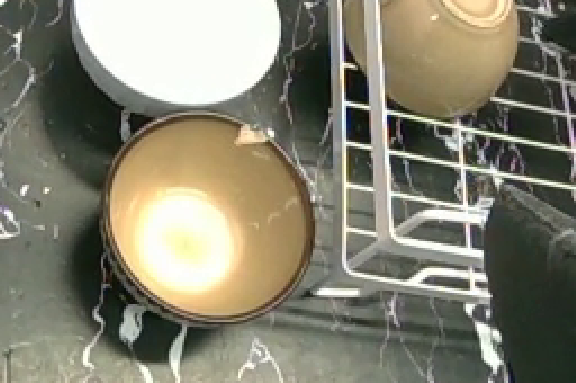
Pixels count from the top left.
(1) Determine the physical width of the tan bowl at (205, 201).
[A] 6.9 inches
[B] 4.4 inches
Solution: [B]
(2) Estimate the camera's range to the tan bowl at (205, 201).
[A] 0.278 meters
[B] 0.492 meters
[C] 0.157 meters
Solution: [B]
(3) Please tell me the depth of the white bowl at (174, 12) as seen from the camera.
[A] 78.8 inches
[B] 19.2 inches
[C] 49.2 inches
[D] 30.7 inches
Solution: [B]
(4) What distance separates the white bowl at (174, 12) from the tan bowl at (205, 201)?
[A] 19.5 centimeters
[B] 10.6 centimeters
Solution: [B]
